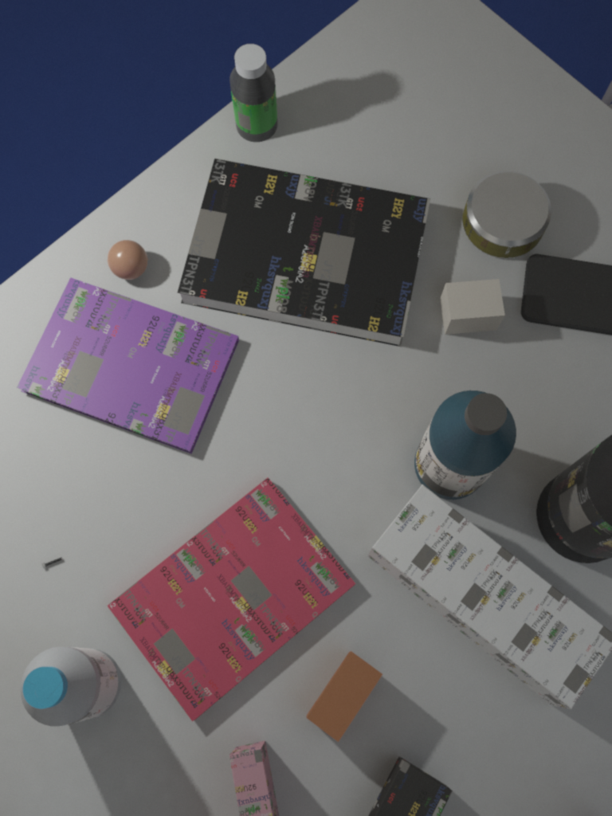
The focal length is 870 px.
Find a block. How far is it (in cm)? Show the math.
Position in the image: (472, 306)
Edges: (441, 309), (502, 304)
Size in the image = √((502 - 441)² + (309 - 304)²) = 61 px
True size ≈ 5.8 cm
Distance from the camera = focal length × true size / size in the image = 870 × 5.8 / 61 = 82.7 cm
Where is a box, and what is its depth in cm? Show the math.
Position in the image: (493, 598)
Edges: (393, 521), (592, 677)
Size in the image = √((592 - 393)² + (677 - 521)²) = 253 px
True size ≈ 20.6 cm
Distance from the camera = focal length × true size / size in the image = 870 × 20.6 / 253 = 70.8 cm
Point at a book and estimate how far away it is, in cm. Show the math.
Position in the image: (129, 364)
Edges: (43, 332), (215, 395)
Size in the image = √((215 - 43)² + (395 - 332)²) = 183 px
True size ≈ 18.3 cm
Distance from the camera = focal length × true size / size in the image = 870 × 18.3 / 183 = 87.0 cm
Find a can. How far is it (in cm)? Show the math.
Position in the image: (506, 214)
Edges: (486, 253), (525, 175)
Size in the image = √((525 - 486)² + (253 - 175)²) = 87 px
True size ≈ 8.8 cm
Distance from the camera = focal length × true size / size in the image = 870 × 8.8 / 87 = 88.0 cm
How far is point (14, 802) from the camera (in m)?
0.75
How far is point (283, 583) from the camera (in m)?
0.79
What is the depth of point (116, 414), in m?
0.83
